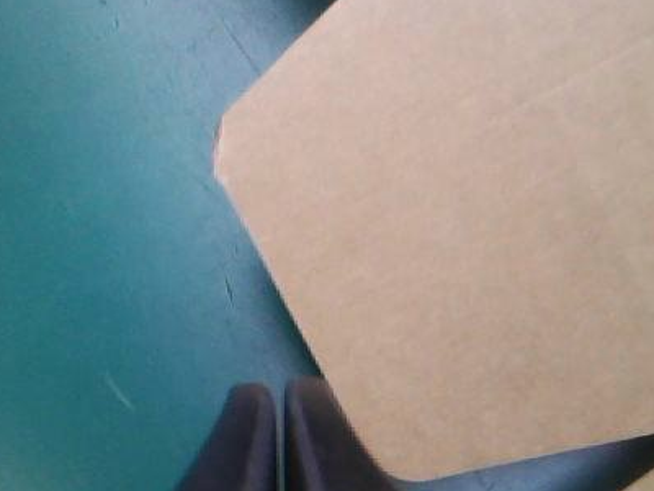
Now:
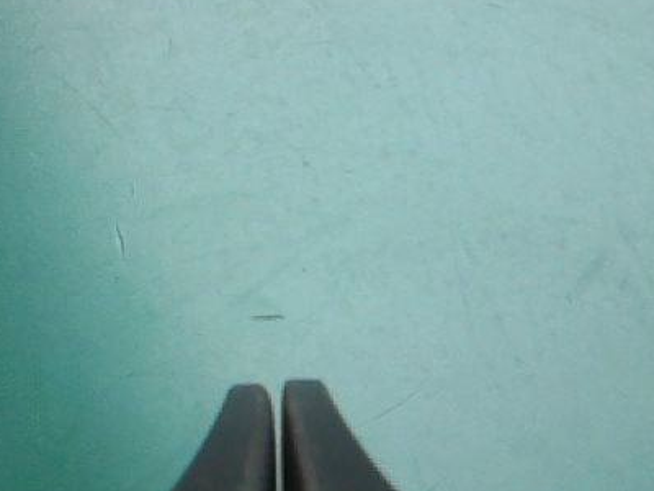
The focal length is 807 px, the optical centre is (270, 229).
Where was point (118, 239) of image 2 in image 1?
[226, 290]
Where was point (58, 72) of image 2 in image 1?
[169, 152]
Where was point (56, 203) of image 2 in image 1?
[176, 263]
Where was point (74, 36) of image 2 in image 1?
[180, 120]
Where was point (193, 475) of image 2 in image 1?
on the gripper
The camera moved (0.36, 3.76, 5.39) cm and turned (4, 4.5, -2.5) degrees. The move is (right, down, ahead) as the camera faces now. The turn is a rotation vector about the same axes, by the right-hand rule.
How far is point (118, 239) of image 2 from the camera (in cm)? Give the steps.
Same point in image 1: (226, 290)
Lens distortion: small
Without the rotation = (226, 290) rotated by (-4, -4.5, 2.5) degrees = (158, 344)
Disparity in y = 344 - 239 = 105 px
Pixels from centre = 344 - 229 = 115 px
Depth = (focal length * move down - pixels from centre * move ahead) / disparity = (807 * 3.76 - 115 * 5.39) / 105 = (3034.32 - 619.85) / 105 = 2414.47 / 105 = 23.0 cm
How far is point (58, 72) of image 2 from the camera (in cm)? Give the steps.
Same point in image 1: (169, 152)
Lens distortion: small
Without the rotation = (169, 152) rotated by (-4, -4.5, 2.5) degrees = (107, 202)
Disparity in y = 202 - 72 = 130 px
Pixels from centre = 202 - 229 = -27 px
Depth = (focal length * move down - pixels from centre * move ahead) / disparity = (807 * 3.76 - (-27) * 5.39) / 130 = (3034.32 - (-145.53)) / 130 = 3179.85 / 130 = 24.5 cm
